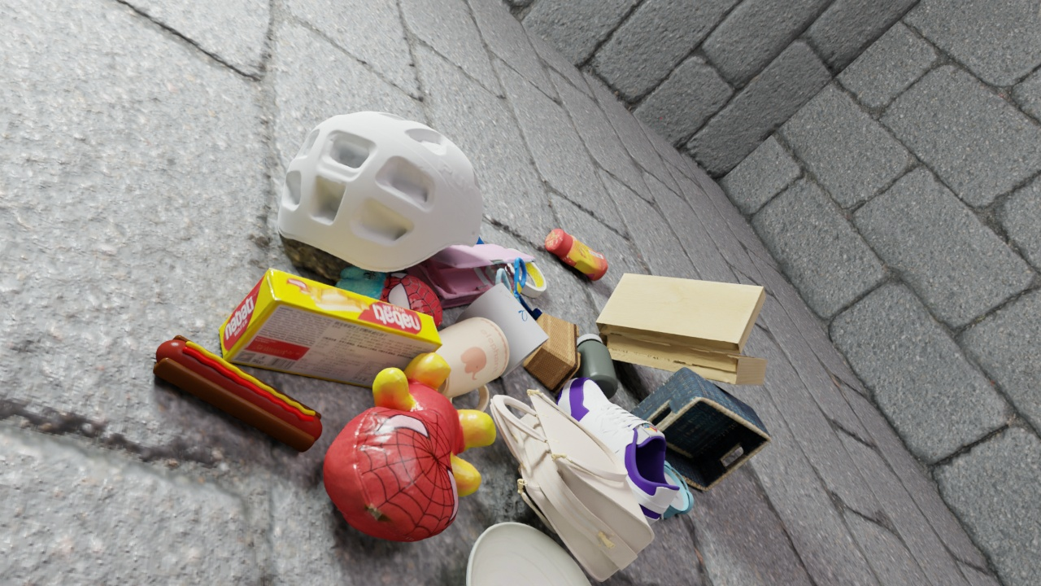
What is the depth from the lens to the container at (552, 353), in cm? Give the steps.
Edges: (570, 322), (549, 390)
True span across the line of sight ≈ 10.5 cm
Apparent span = √((570 - 549)² + (390 - 322)²) = 71 px
Focal length ≈ 750 px
Depth = focal length × true span / apparent span = 750 × 10.5 / 71 = 110.9 cm
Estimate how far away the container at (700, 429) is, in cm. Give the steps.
Edges: (664, 383), (737, 468)
True span across the line of sight ≈ 17.3 cm
Apparent span = √((737 - 664)² + (468 - 383)²) = 112 px
Depth = focal length × true span / apparent span = 750 × 17.3 / 112 = 115.8 cm
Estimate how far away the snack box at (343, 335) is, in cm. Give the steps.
Edges: (233, 311), (436, 349)
True span across the line of sight ≈ 20.4 cm
Apparent span = √((436 - 233)² + (349 - 311)²) = 207 px
Depth = focal length × true span / apparent span = 750 × 20.4 / 207 = 73.9 cm
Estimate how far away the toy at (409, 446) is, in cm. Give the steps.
Edges: (450, 368), (347, 522)
True span across the line of sight ≈ 17.3 cm
Apparent span = √((450 - 347)² + (522 - 368)²) = 185 px
Depth = focal length × true span / apparent span = 750 × 17.3 / 185 = 70.1 cm
